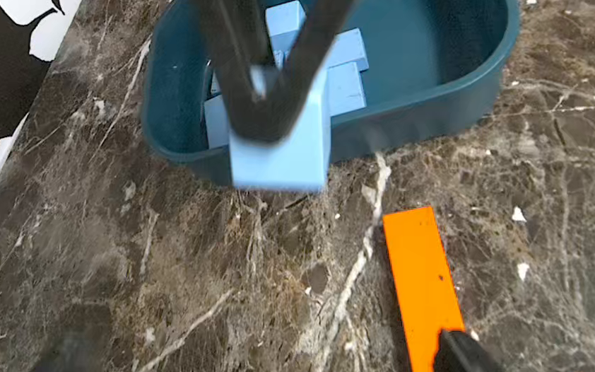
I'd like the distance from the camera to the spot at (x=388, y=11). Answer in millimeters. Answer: 367 mm or so.
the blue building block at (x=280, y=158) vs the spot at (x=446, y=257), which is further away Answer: The spot at (x=446, y=257), it's more distant.
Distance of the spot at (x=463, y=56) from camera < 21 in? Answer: yes
